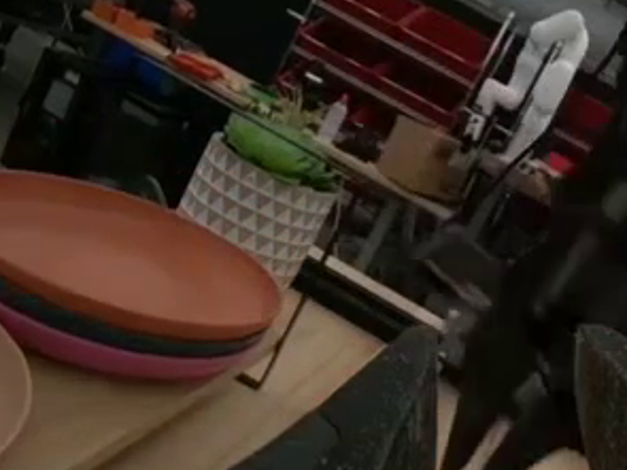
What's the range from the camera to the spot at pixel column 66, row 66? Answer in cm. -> 256
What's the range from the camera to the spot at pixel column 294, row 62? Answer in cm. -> 340
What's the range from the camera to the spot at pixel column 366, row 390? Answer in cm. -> 8
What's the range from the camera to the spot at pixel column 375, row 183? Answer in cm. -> 243
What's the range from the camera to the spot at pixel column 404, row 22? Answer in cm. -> 329
